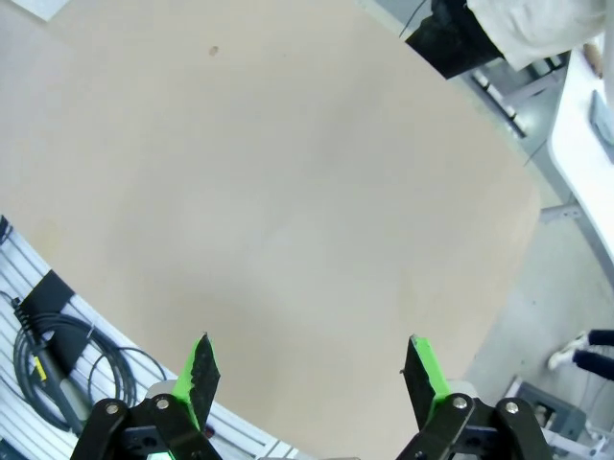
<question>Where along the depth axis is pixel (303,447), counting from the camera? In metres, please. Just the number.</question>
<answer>0.419</answer>
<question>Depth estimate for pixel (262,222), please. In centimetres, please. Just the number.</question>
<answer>42.1</answer>
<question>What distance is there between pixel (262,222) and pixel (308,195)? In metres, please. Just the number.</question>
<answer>0.068</answer>
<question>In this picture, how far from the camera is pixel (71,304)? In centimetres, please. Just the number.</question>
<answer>46.8</answer>
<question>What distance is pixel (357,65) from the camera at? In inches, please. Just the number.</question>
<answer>18.4</answer>
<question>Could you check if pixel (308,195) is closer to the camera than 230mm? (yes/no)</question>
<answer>no</answer>
